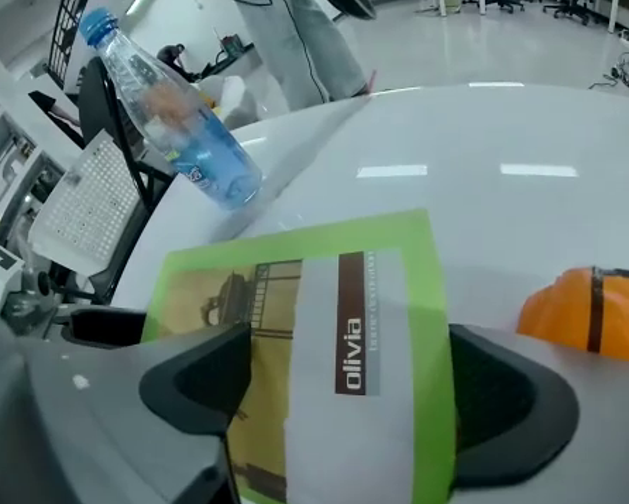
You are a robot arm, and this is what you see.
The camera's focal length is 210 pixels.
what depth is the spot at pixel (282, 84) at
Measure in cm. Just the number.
84
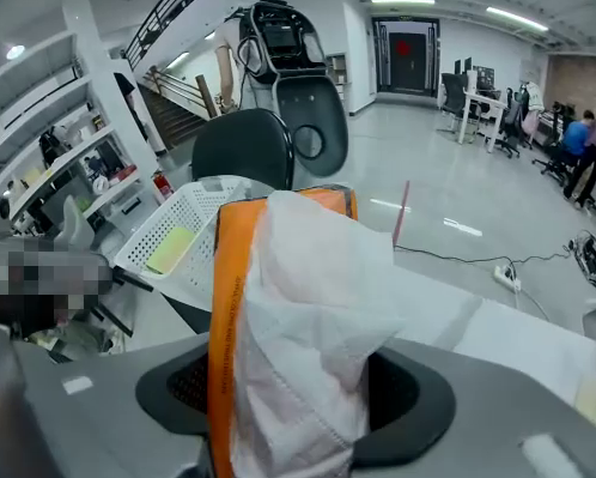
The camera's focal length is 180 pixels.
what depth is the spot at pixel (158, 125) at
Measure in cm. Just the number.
266
